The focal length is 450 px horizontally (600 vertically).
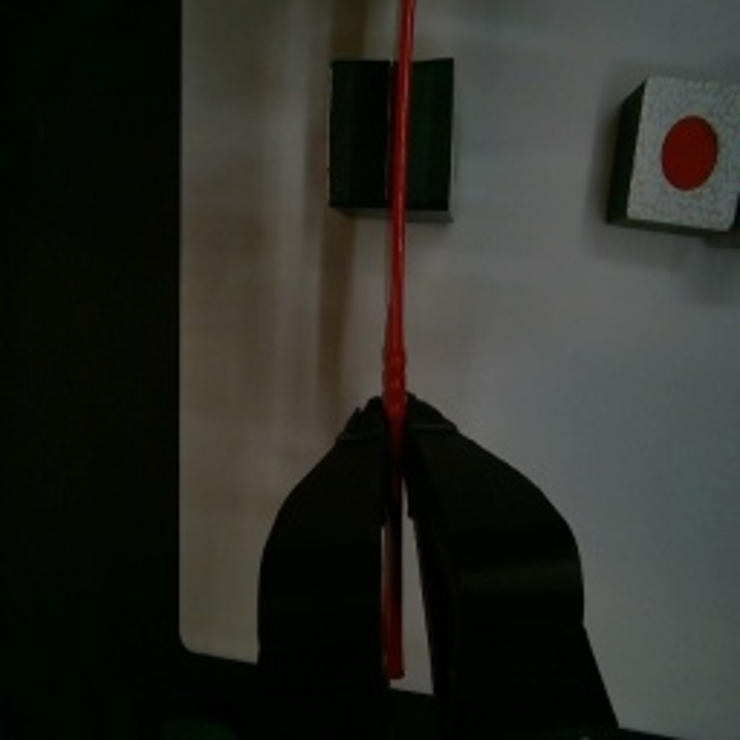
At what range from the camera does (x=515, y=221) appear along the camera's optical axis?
188mm

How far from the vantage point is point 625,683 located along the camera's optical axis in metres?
0.207

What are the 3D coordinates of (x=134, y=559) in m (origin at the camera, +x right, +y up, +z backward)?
(-0.120, -0.071, -0.225)

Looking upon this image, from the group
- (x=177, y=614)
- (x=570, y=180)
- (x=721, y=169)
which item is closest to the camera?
(x=721, y=169)

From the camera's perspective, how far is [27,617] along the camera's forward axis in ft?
0.774

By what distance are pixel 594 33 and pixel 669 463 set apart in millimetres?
138

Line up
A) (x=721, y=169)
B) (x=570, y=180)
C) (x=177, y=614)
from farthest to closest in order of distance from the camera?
(x=177, y=614) → (x=570, y=180) → (x=721, y=169)

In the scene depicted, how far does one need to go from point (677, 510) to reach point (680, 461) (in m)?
0.017

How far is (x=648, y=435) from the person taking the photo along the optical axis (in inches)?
7.63

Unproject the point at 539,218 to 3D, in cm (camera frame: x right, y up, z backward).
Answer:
(6.9, 4.8, -18.7)

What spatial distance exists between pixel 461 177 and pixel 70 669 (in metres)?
0.271

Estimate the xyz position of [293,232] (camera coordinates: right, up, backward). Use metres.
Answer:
(-0.035, 0.045, -0.198)

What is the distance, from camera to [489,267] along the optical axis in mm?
192

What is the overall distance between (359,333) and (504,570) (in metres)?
0.137

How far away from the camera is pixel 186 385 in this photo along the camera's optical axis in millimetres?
211

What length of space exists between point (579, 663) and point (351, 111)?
138 mm

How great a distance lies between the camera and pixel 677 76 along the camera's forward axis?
0.576 ft

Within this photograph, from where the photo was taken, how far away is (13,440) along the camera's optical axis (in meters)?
0.224

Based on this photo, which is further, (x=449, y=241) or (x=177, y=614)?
(x=177, y=614)

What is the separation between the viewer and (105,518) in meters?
0.224

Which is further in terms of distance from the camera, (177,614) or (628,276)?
(177,614)

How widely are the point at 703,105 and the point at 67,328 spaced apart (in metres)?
0.273
